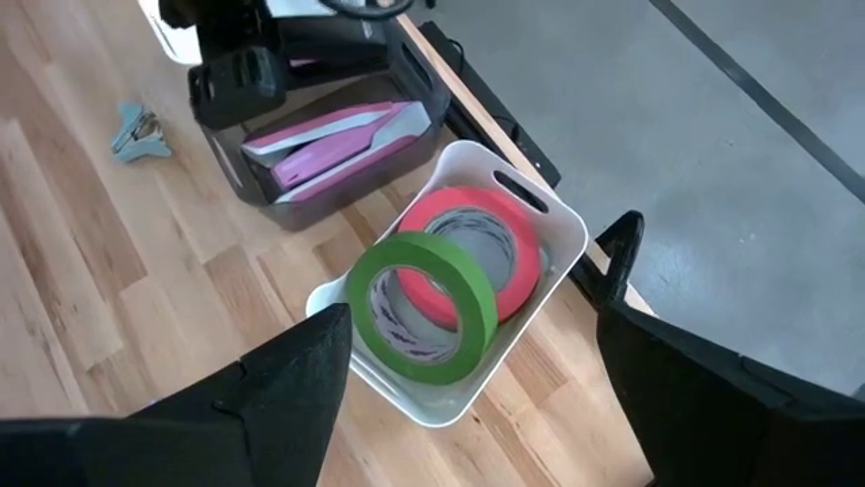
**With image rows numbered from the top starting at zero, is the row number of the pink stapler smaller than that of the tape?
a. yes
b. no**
a

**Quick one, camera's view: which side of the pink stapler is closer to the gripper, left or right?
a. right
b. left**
a

